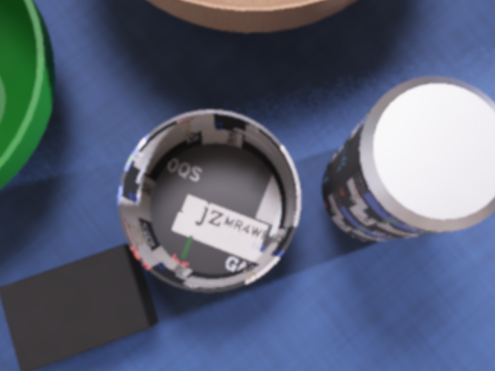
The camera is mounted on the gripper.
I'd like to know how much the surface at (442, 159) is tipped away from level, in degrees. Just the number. 0
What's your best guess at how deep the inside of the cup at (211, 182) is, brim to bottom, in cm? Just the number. 5
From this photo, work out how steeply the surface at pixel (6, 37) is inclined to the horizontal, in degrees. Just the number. 43
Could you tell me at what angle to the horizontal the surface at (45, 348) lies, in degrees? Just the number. 0
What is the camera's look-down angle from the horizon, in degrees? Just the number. 84
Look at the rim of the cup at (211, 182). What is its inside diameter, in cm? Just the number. 8
